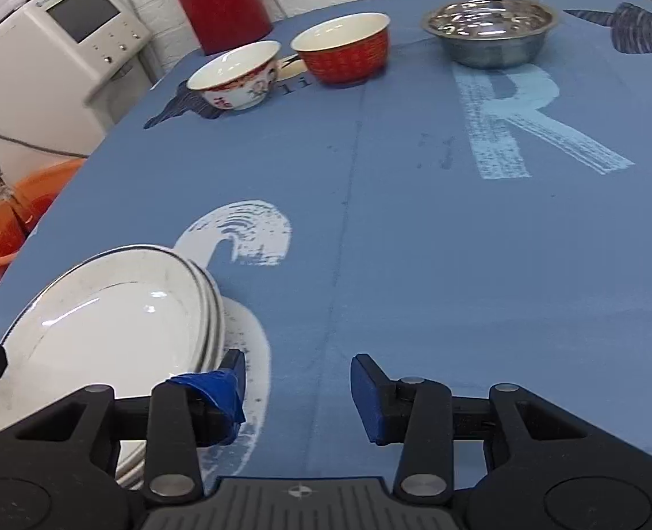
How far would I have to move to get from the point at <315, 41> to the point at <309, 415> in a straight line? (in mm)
about 406 mm
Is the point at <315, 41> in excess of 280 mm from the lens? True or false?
true
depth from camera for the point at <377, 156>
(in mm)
about 328 mm
